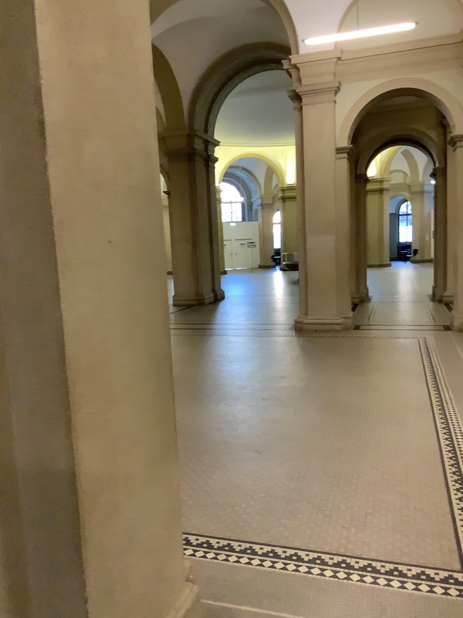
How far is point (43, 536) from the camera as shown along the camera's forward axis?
1.45 m

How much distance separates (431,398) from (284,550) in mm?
2777

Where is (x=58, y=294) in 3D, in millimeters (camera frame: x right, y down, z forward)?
(-453, -20, 1344)

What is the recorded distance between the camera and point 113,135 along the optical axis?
159 cm

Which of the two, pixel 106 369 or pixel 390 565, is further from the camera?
pixel 390 565

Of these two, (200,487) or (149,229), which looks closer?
(149,229)

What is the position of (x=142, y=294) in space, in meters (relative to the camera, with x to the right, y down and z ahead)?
(-0.30, -0.03, 1.76)

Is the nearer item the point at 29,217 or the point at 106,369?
the point at 29,217

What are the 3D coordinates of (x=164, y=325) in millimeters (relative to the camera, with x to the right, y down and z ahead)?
(-251, 89, 1932)

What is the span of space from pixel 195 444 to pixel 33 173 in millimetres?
3209

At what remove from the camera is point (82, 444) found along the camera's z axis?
4.66ft

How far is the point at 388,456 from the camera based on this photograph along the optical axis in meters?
3.74

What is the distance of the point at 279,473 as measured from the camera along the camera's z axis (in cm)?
358

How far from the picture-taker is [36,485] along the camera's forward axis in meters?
1.43

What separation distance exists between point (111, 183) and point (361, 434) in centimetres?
331

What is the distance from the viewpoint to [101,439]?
1519mm

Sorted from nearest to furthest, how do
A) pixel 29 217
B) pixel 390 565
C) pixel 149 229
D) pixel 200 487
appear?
pixel 29 217 < pixel 149 229 < pixel 390 565 < pixel 200 487

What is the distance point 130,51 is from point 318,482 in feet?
9.23

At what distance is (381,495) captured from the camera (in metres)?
3.19

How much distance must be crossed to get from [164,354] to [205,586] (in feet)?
4.15

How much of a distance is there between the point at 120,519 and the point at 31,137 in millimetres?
1146

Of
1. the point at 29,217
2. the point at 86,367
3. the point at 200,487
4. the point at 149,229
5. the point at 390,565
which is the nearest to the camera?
the point at 29,217

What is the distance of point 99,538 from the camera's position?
59.5 inches
